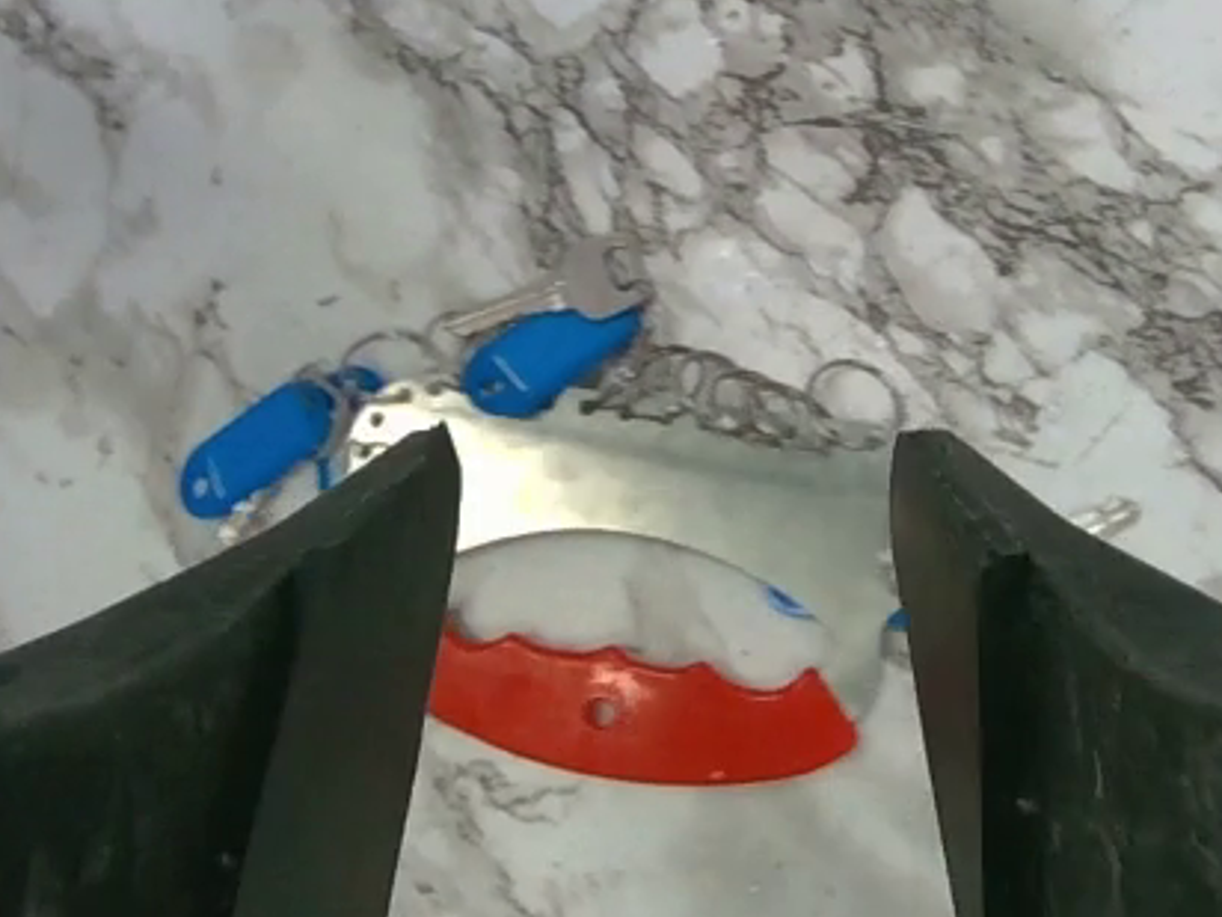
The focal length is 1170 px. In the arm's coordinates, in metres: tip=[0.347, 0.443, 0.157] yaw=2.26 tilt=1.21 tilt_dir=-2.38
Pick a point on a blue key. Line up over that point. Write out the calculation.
Blue key: at (514, 375)
Where the gripper would land: (804, 559)
Error right in the image ≈ -0.068 m
Error up in the image ≈ 0.045 m
Image right, in the arm's axes = (cos(yaw), sin(yaw)) = (cos(2.26), sin(2.26)) = (-0.636, 0.772)
Image up, in the arm's axes = (-sin(yaw), cos(yaw)) = (-0.772, -0.636)
Move = error right · image right + error up · image up = -0.068 · (-0.636, 0.772) + 0.045 · (-0.772, -0.636) = (0.009, -0.081) m
New position = tip + move = (0.347, 0.443) + (0.009, -0.081) = (0.356, 0.362) m
Distance to move = √(0.009² + (-0.081)²) = 0.081 m
Already lined up (within 0.02 m)? 0.081 ≥ 0.02, so no
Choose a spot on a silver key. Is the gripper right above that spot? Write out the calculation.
Silver key: at (597, 283)
Where the gripper would land: (804, 559)
Error right in the image ≈ -0.050 m
Error up in the image ≈ 0.071 m
Image right, in the arm's axes = (cos(yaw), sin(yaw)) = (cos(2.26), sin(2.26)) = (-0.636, 0.772)
Image up, in the arm's axes = (-sin(yaw), cos(yaw)) = (-0.772, -0.636)
Move = error right · image right + error up · image up = -0.050 · (-0.636, 0.772) + 0.071 · (-0.772, -0.636) = (-0.023, -0.084) m
New position = tip + move = (0.347, 0.443) + (-0.023, -0.084) = (0.324, 0.359) m
Distance to move = √((-0.023)² + (-0.084)²) = 0.087 m
Lined up (within 0.02 m)? 0.087 ≥ 0.02, so no
